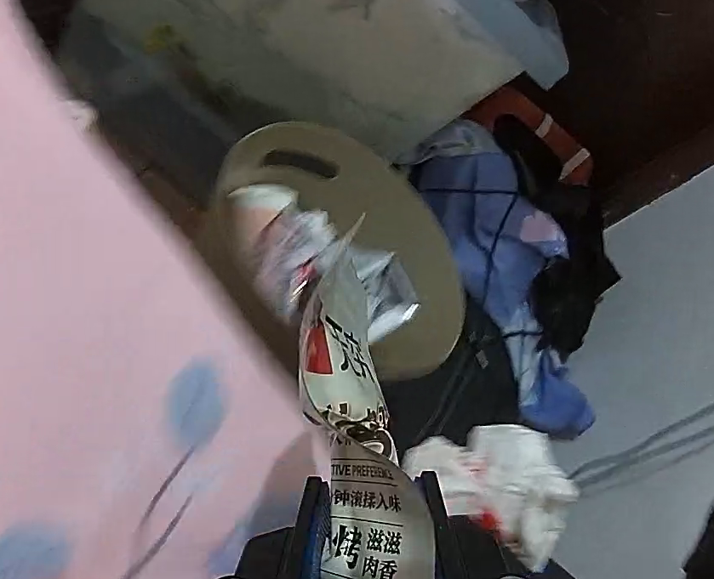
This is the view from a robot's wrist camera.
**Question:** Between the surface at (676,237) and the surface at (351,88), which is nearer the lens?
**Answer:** The surface at (351,88)

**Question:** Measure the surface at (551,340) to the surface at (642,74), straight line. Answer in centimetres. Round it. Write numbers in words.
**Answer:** Eighty centimetres

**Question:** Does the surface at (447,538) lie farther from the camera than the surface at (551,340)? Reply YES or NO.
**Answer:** NO

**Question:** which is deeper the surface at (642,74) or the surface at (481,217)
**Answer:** The surface at (642,74)

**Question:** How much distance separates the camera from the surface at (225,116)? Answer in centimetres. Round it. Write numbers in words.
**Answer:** Forty-nine centimetres

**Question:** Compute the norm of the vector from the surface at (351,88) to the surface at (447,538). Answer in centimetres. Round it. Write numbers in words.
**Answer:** Forty-one centimetres

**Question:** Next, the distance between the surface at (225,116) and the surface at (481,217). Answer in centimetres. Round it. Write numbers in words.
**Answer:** Thirty-nine centimetres

